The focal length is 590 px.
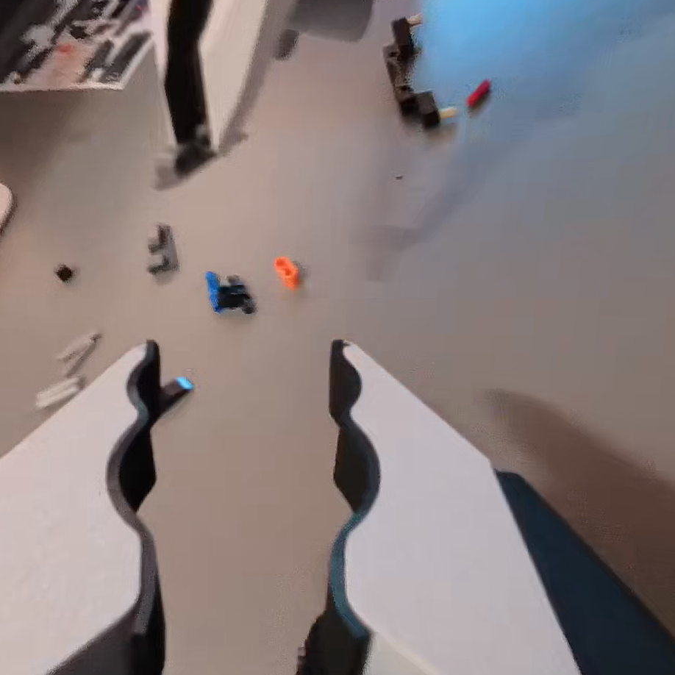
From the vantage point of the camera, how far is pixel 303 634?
0.193 metres

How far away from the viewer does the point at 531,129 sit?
1.018 ft

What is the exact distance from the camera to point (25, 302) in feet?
1.052

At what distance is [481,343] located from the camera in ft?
0.814

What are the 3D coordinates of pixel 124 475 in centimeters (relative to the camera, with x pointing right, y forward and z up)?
(-3.6, 9.1, -2.3)

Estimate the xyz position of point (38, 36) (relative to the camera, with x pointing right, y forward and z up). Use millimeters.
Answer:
(-258, 503, 250)

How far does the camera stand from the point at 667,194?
27.2 cm

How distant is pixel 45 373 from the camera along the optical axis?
11.32 inches

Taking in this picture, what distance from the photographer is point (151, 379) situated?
0.394 ft

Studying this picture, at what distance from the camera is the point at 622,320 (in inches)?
9.53

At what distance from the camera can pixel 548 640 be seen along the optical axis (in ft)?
0.224
